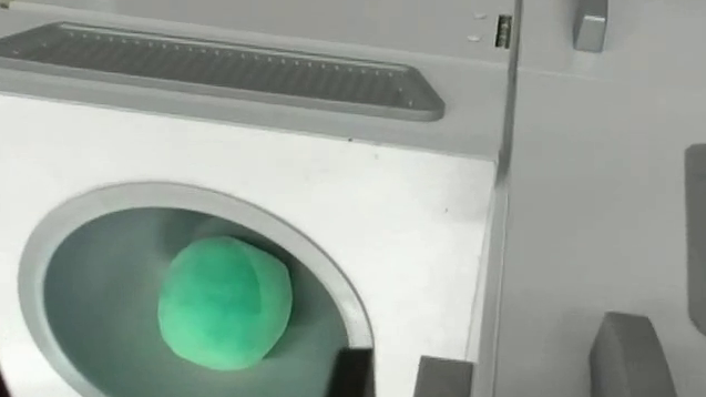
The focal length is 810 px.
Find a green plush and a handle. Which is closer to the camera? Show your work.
Green plush: at (224, 298), depth ≈ 37.9 cm
Handle: at (633, 384), depth ≈ 18.8 cm
Depths: 18.8 < 37.9
Answer: handle
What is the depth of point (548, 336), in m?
0.232
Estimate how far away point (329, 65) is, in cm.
35.9
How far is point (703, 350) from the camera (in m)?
0.232
